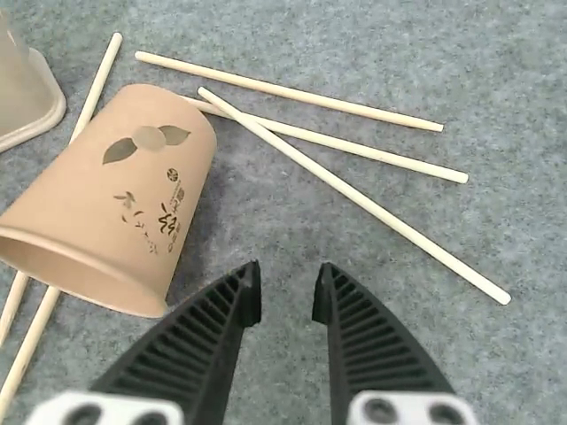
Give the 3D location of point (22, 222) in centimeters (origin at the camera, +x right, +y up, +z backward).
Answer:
(-8.4, -0.5, -13.1)

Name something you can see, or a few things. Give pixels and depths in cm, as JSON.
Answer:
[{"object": "tipped paper cup", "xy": [115, 204], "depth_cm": 14.6}]

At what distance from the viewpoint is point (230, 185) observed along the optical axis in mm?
217

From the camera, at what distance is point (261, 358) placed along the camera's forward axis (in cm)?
17.9

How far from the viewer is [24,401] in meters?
0.178

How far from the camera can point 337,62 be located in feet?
0.817

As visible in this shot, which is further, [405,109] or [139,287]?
[405,109]

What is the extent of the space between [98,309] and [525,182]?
0.223 meters

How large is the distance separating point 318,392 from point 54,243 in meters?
0.119

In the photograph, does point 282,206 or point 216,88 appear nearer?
point 282,206

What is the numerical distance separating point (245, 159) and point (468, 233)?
0.396ft

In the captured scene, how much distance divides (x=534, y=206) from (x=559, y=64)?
0.330ft

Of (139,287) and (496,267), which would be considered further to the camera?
(496,267)

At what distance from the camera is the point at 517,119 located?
0.225 meters

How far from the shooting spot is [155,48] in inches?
10.19

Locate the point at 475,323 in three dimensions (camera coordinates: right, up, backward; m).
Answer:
(0.087, -0.052, -0.180)

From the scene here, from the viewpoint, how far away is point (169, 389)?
0.082 m

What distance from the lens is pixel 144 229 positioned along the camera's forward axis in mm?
151
